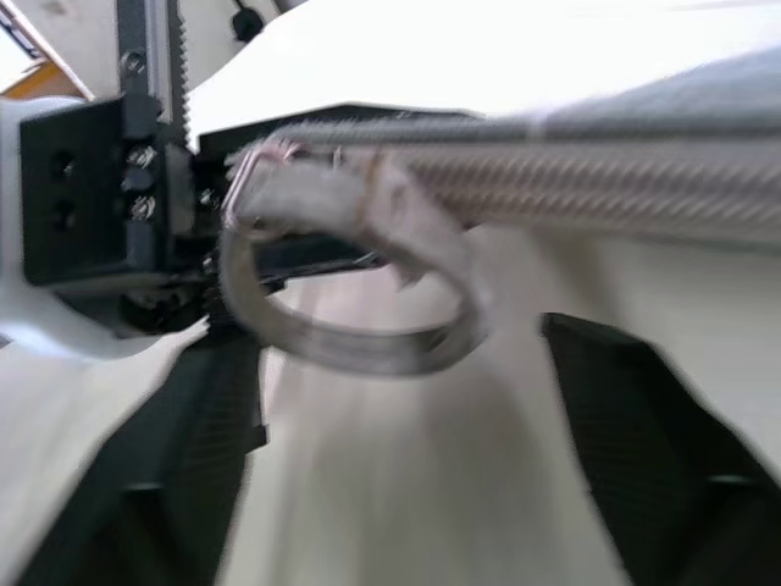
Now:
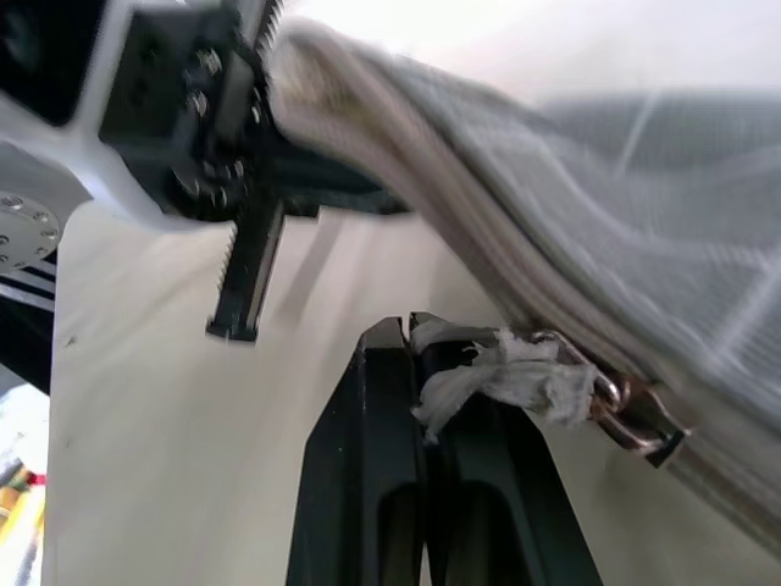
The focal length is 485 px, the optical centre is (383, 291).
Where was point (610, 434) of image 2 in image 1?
on the gripper
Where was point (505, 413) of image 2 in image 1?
on the gripper
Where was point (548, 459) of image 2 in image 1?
on the gripper
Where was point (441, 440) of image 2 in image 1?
on the gripper
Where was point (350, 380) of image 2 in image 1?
on the gripper
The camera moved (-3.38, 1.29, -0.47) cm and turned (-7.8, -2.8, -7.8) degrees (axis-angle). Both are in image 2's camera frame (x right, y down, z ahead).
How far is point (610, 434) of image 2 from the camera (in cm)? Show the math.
Same point in image 1: it moves with the camera, so can't triangulate
Estimated depth ~ 6.9 cm
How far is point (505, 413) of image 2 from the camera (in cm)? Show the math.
Same point in image 1: it moves with the camera, so can't triangulate
Estimated depth ~ 6.3 cm
